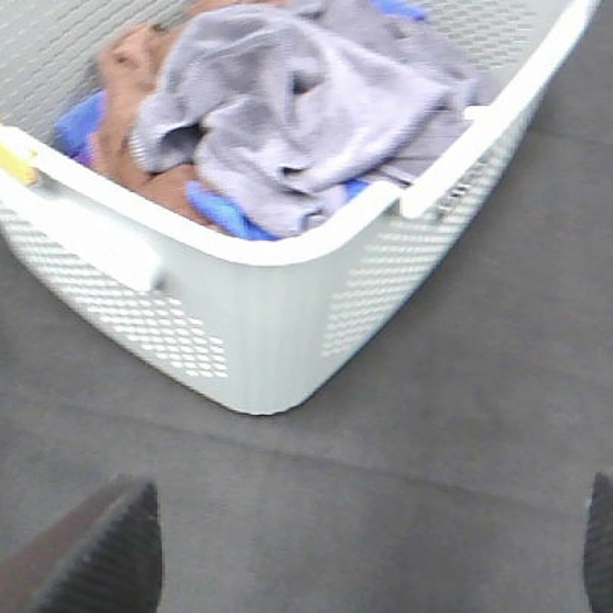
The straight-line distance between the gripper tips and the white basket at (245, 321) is 23.0 cm.
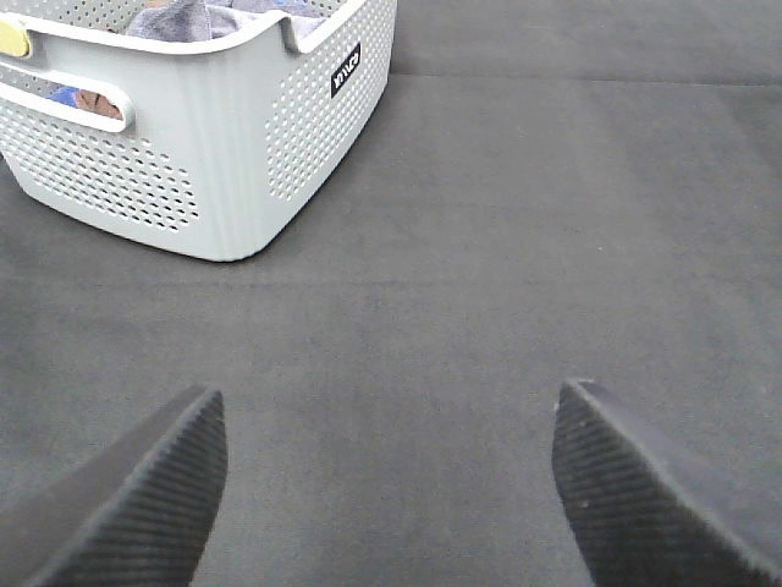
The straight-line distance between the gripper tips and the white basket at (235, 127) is 30.8 cm.
